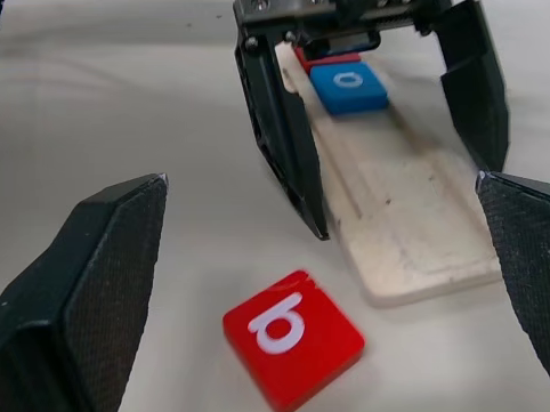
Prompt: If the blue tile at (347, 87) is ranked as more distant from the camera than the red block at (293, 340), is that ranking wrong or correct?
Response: Correct.

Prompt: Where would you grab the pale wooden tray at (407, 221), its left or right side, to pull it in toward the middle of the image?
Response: Left.

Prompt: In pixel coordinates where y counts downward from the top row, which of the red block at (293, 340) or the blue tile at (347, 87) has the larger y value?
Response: The red block.

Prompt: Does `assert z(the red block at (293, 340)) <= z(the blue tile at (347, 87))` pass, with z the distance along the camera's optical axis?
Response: Yes.

